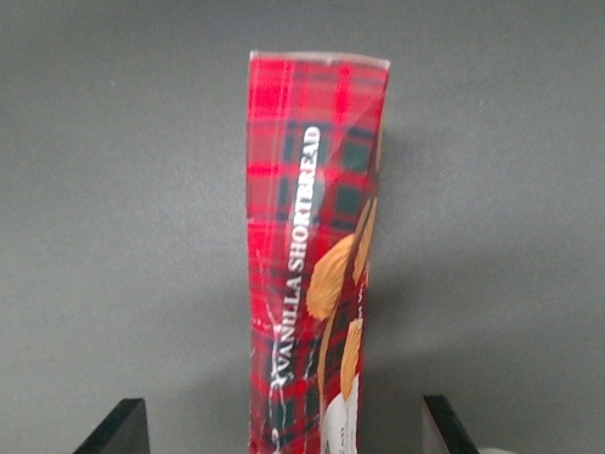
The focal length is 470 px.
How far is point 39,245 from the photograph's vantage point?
0.257m

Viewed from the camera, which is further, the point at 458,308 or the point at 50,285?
the point at 50,285

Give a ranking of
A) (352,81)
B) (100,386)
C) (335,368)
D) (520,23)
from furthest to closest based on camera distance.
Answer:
(100,386)
(520,23)
(335,368)
(352,81)

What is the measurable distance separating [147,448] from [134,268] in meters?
0.122

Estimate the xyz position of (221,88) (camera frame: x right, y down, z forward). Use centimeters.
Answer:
(-4.2, -7.2, 24.8)

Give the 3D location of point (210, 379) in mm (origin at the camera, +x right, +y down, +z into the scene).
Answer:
(-49, 81, 248)

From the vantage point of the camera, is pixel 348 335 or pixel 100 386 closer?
pixel 348 335

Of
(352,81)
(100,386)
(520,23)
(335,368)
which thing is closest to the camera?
(352,81)

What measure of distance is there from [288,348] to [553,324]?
0.160 m

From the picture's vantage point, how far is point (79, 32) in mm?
256

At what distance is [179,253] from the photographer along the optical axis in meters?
0.250

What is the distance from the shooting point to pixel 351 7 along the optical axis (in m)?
0.242

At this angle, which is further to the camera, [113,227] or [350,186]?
[113,227]

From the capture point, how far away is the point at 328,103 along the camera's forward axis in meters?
0.139

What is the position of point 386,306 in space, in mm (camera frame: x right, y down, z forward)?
(43, 41, 239)

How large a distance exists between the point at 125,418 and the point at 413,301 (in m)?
0.152

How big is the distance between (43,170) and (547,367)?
28.3cm

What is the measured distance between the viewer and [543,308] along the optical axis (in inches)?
9.13

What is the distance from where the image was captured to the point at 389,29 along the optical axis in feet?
0.788

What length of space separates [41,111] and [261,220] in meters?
0.183

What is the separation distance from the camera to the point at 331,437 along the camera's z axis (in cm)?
17.2

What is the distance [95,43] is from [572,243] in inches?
10.50

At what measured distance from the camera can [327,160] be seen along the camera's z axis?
0.138m
